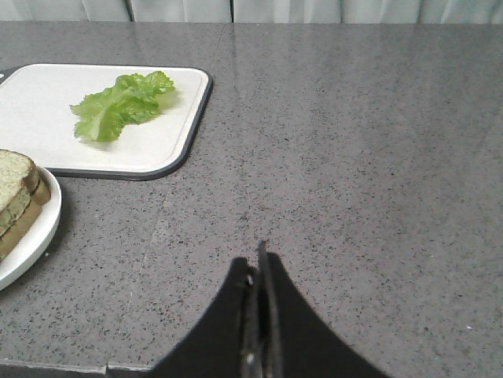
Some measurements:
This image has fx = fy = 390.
> Tell me the sideways distance I'd have to cover to line up with the plate at pixel (34, 243). Give it in centimeters. Format: JSON Positive means right.
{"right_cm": -20.0}
> Moving forward 16 cm along where it's aimed, does the hand stay short of the plate at pixel (34, 243)? Format: JSON
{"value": true}
